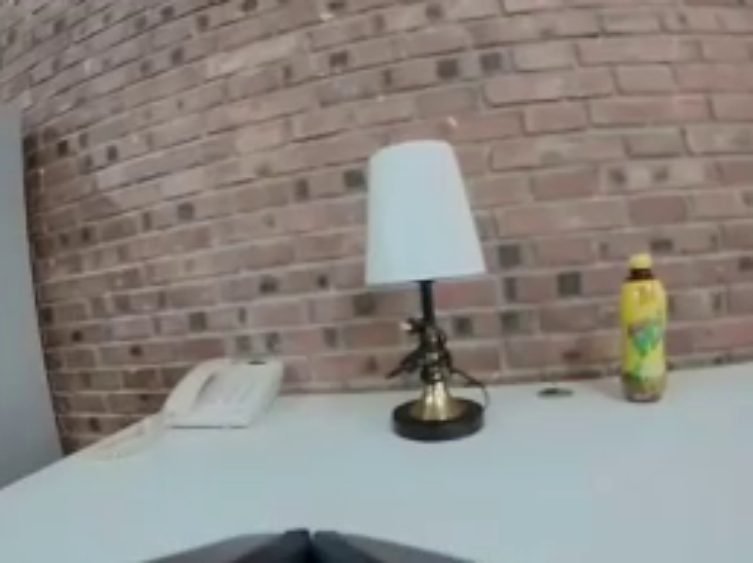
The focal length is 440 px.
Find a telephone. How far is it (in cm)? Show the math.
Position in the image: (226, 392)
Opposite edges: (170, 393), (275, 393)
Size in the image = 275 - 170 = 105 px
Real size ≈ 18.5 cm
Distance = focal length · real size / size in the image = 440 · 18.5 / 105 = 77.5 cm
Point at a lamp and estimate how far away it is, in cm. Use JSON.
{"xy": [424, 243], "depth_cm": 51.5}
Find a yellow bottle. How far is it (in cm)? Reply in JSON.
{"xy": [646, 304], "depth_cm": 52.5}
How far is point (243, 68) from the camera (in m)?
0.828
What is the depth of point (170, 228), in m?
0.910
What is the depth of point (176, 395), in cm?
74.1
